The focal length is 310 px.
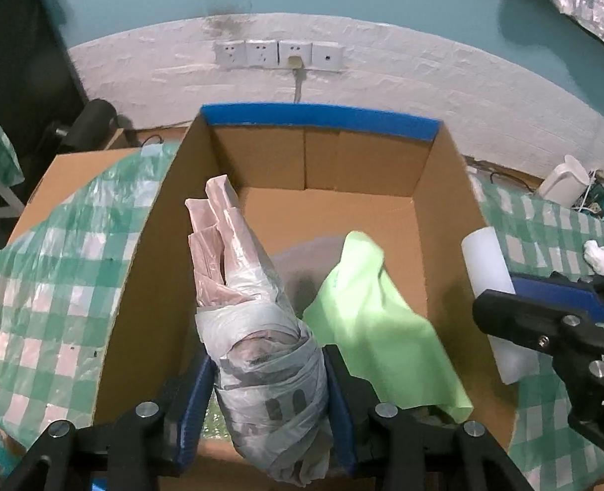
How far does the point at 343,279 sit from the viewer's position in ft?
0.756

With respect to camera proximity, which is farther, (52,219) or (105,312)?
(52,219)

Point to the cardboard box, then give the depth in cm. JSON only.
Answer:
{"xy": [147, 245], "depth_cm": 18.0}

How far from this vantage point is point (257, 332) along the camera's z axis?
9.2 cm

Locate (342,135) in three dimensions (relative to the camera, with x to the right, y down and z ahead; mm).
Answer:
(40, -103, 274)

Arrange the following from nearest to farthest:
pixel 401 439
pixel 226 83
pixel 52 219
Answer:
pixel 401 439 → pixel 52 219 → pixel 226 83

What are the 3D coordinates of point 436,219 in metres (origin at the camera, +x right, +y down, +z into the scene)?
(0.127, -0.026, 0.268)

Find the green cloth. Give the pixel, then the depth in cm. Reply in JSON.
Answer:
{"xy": [381, 315], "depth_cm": 20.8}

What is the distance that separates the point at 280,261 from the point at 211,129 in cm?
14.5

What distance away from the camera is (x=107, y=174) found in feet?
1.066

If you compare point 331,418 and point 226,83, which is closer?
point 331,418

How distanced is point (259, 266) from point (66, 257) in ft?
1.043

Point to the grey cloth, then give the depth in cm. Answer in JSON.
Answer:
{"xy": [302, 260], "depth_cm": 26.9}

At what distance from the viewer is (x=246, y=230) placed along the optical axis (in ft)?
0.349

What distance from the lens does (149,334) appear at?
0.179 meters

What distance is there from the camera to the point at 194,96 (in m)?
0.824

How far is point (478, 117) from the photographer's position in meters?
0.772

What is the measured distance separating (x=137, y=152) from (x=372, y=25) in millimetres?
638

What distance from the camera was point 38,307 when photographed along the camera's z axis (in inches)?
9.81

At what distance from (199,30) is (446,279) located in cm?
81.5
